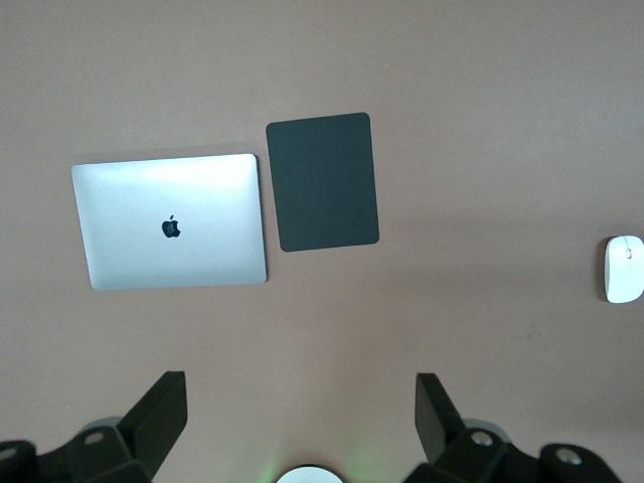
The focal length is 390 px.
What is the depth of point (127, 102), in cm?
61.2
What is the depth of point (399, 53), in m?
0.59
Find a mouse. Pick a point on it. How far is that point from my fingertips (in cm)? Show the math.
Where the fingertips would meet: pixel (300, 393), depth ≈ 16.4 cm
Mouse: pixel (625, 251), depth ≈ 61.6 cm
Forward = object depth - fingertip depth = 61.6 - 16.4 = 45.2 cm
Right of the fingertips ≈ 48.9 cm
Down from the fingertips ≈ -5.4 cm
Total distance = √(forward² + right² + down²) = √(45.2² + 48.9² + (-5.4)²) = 66.8 cm
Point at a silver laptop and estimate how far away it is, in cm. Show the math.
Position in the image: (166, 221)
Edges: (82, 229), (260, 218)
Span in the image = √((260 - 82)² + (229 - 218)²) = 178 px
Real span ≈ 30.3 cm
Depth = focal length × real span / span in the image = 390 × 30.3 / 178 = 66.4 cm
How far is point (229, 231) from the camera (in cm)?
63.6
